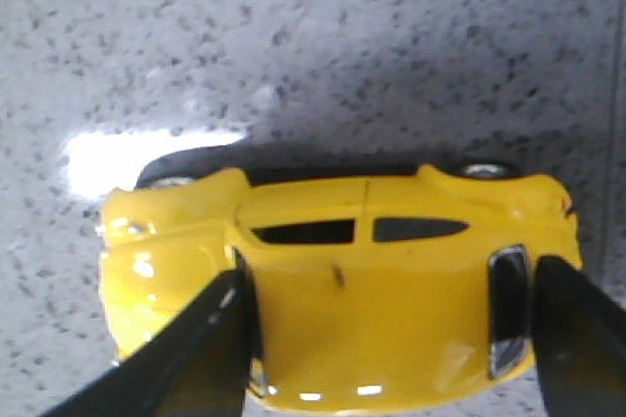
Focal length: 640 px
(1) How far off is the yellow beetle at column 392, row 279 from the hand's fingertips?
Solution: About 11mm
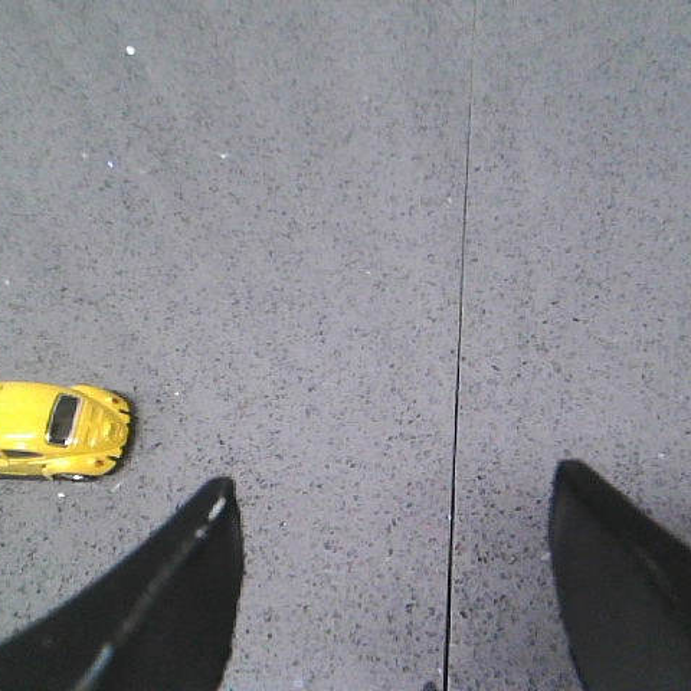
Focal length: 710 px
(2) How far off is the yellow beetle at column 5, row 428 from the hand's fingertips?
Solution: About 288mm
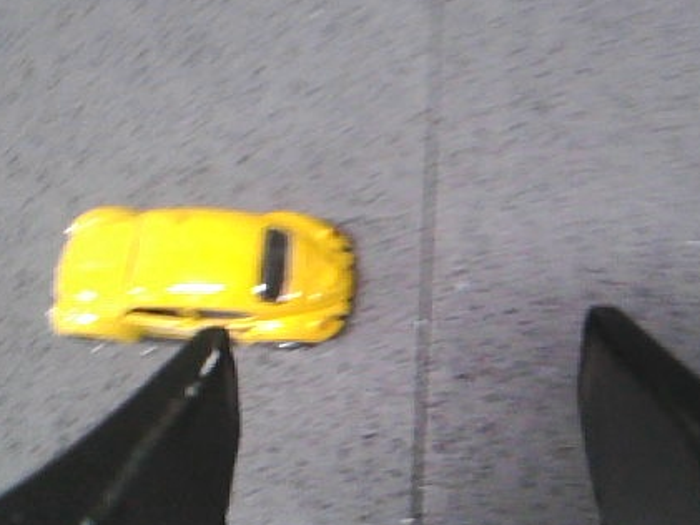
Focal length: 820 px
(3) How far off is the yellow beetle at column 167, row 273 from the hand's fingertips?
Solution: About 174mm
